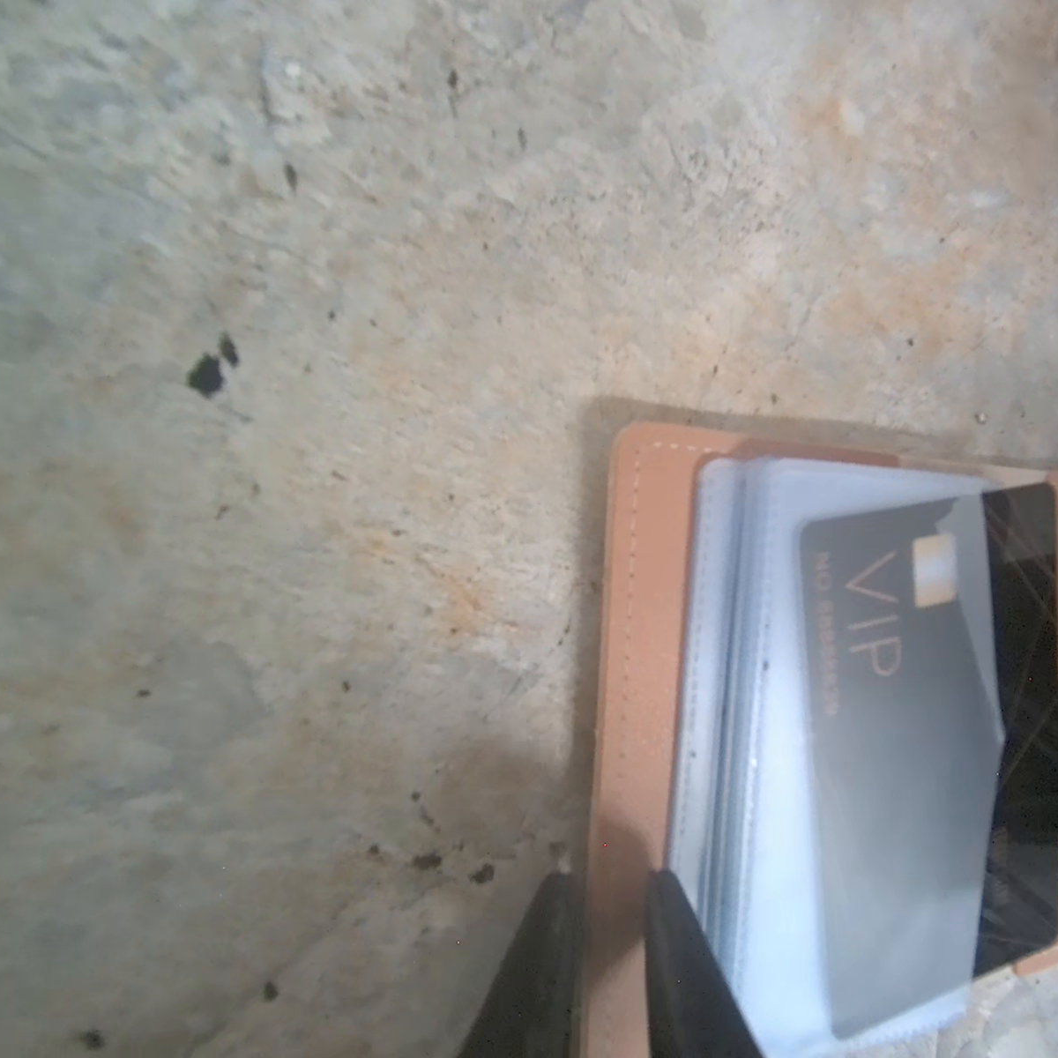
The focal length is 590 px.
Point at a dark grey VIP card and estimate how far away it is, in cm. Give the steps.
Position in the image: (906, 725)
Opposite edges: (890, 511), (924, 1001)
Span in pixels = √((924 - 890)² + (1001 - 511)²) = 491 px
Actual span ≈ 9.4 cm
Distance from the camera = focal length · actual span / span in pixels = 590 · 9.4 / 491 = 11.3 cm
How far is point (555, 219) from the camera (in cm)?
8.8
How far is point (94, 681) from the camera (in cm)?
7.1
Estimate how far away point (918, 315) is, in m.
0.115
